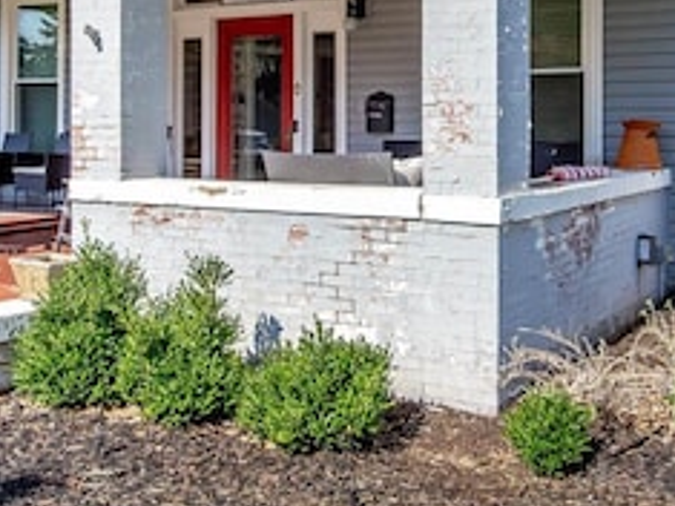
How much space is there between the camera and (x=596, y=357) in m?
5.28

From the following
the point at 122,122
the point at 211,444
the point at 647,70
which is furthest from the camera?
the point at 647,70

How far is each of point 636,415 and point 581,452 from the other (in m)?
0.78

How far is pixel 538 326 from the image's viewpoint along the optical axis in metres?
5.45

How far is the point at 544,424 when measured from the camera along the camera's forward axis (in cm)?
446

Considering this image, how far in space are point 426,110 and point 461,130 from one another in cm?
27

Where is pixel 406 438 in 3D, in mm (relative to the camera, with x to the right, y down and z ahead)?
(353, 918, 4993)

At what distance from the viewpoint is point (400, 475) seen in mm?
4564

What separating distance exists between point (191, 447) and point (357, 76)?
4936 mm

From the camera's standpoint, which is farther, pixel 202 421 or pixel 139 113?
pixel 139 113

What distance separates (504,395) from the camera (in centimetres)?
511

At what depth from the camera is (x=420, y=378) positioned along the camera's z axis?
533cm

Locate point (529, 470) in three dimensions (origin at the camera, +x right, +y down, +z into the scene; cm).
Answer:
(89, 98, 456)

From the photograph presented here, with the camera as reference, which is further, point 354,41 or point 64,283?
point 354,41

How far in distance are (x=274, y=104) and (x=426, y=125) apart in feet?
15.6

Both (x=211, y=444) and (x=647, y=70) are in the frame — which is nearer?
(x=211, y=444)

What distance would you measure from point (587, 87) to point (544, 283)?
3.13 m

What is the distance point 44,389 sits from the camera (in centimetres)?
568

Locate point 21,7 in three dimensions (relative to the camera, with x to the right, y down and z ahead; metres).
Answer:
(-3.75, -2.93, 11.27)

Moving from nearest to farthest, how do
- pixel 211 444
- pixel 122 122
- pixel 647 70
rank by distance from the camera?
1. pixel 211 444
2. pixel 122 122
3. pixel 647 70

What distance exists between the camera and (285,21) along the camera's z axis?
31.0ft

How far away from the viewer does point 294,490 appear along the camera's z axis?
174 inches

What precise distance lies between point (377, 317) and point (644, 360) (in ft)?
5.66
